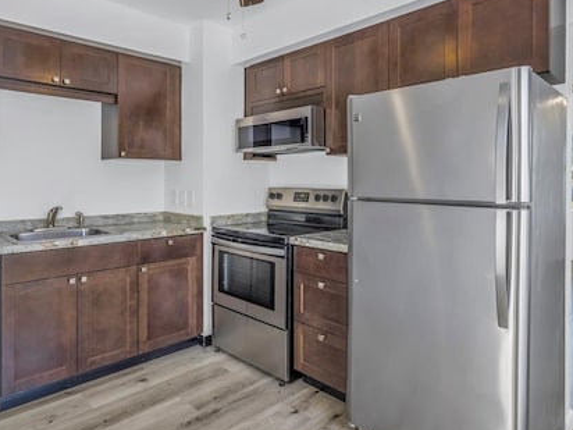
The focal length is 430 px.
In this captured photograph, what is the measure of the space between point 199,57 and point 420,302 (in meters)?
2.47

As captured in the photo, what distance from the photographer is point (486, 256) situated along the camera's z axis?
1700 millimetres

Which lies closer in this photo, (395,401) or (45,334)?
(395,401)

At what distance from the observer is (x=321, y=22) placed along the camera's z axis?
2799 mm

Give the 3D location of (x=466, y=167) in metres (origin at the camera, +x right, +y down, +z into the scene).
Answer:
(0.70, -0.19, 1.73)

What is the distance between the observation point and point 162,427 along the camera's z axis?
7.41 ft

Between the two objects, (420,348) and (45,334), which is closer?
(420,348)

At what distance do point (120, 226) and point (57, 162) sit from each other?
0.66 meters

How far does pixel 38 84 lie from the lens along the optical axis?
8.77ft

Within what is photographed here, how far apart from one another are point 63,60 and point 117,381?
6.99ft

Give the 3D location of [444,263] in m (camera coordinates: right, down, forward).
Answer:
(0.65, 0.20, 1.82)

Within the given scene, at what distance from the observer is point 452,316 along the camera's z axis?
1.81 m

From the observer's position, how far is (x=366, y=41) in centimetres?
268

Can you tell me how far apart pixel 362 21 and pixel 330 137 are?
73 centimetres

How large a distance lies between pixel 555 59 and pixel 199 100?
229 centimetres

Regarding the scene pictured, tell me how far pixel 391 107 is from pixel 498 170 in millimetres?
560

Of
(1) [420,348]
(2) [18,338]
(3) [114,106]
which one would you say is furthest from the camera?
(3) [114,106]

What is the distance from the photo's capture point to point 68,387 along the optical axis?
8.66 ft

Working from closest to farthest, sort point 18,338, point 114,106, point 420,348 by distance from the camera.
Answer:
point 420,348
point 18,338
point 114,106

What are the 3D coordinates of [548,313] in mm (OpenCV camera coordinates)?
(1095, 413, 1879)

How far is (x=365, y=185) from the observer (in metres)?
2.09

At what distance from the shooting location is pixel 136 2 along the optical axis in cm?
294

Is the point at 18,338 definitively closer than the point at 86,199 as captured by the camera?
Yes
